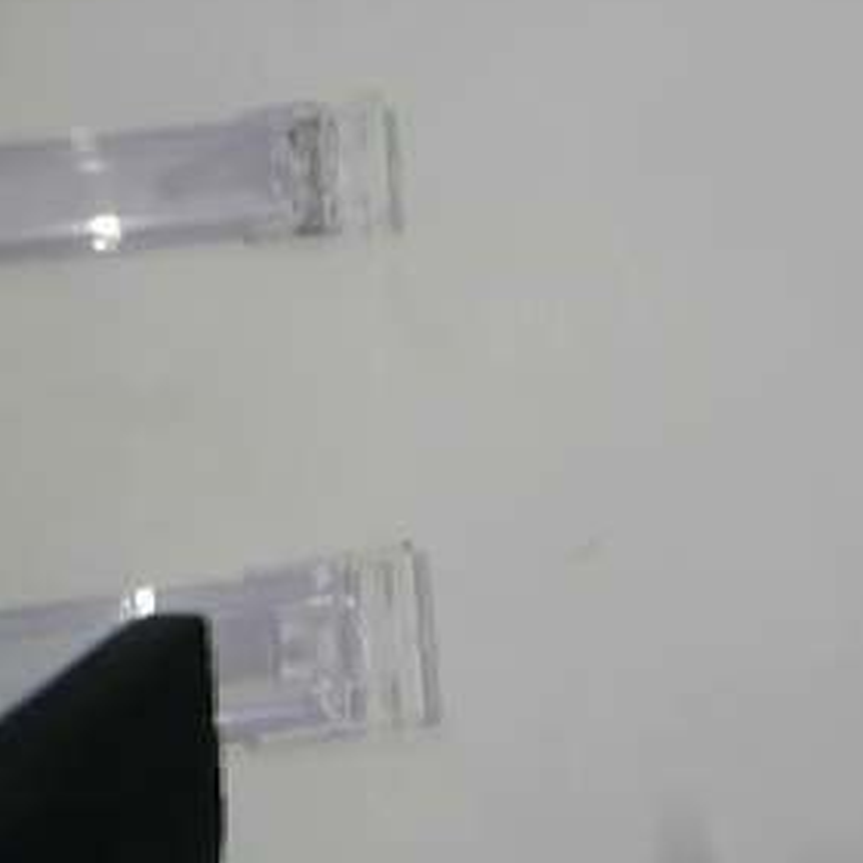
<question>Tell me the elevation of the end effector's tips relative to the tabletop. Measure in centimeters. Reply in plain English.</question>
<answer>The fingertips are 18.0 centimeters off the tabletop.</answer>
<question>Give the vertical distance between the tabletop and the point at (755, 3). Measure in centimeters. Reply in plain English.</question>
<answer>Measured up from the tabletop, the point at (755, 3) is at 0.0 centimeters.</answer>
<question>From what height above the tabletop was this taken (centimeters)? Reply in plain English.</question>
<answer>The lens's height over the tabletop is 30.0 centimeters.</answer>
